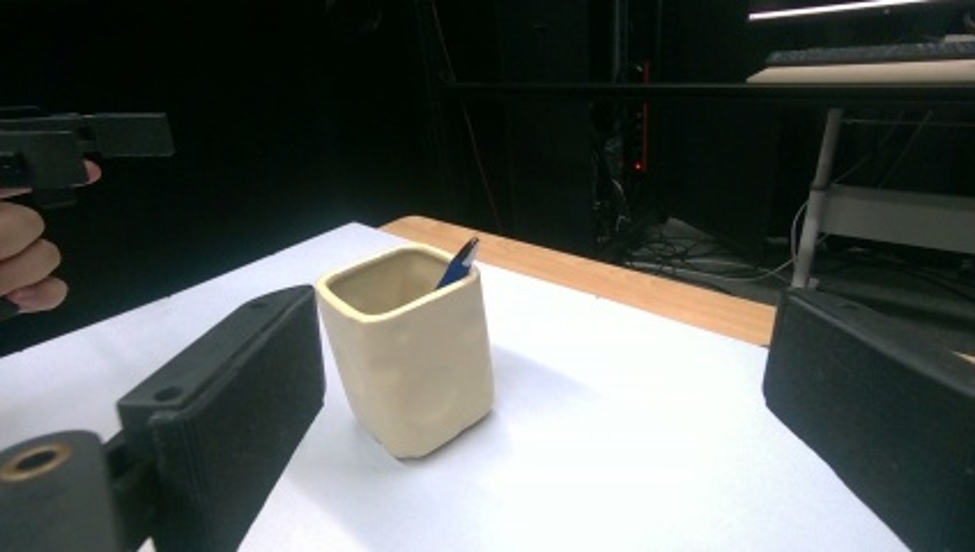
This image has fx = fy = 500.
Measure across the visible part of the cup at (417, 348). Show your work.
Physical span ≈ 12.8 cm
Edges: (386, 253), (448, 441)
Span in the image = √((448 - 386)² + (441 - 253)²) = 198 px
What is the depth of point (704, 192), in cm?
188.4
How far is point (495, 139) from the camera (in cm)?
178.4
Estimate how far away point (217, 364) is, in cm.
6.9
